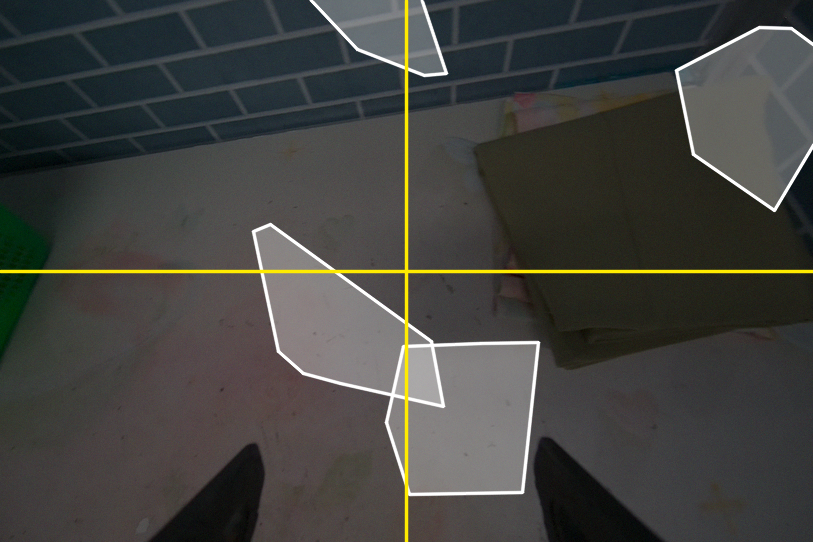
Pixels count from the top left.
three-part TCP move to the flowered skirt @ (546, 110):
0.155 m right; 0.087 m up; 0.280 m forward.
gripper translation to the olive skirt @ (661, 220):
0.209 m right; 0.018 m up; 0.169 m forward.
